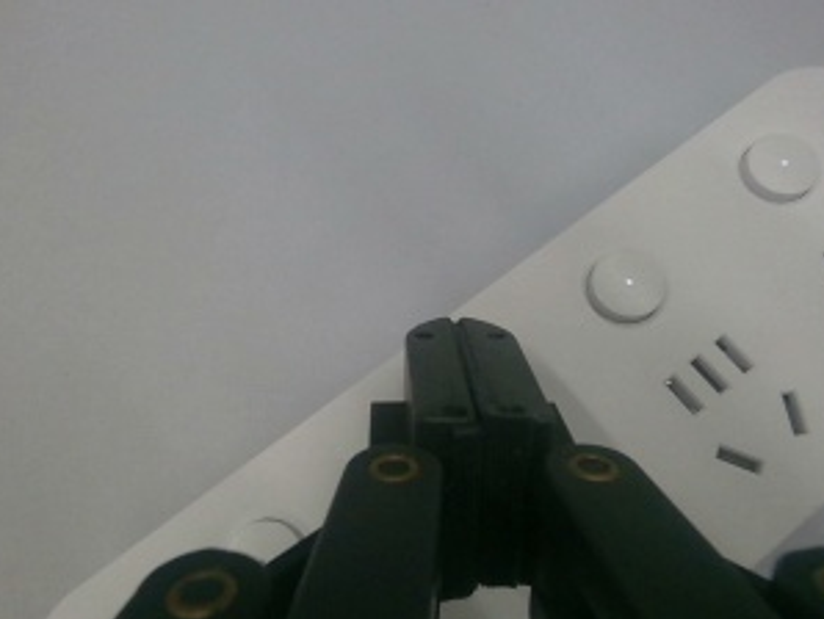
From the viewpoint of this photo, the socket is 4.3 inches away.
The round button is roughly 0.6 inches across.
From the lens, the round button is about 4.5 inches away.
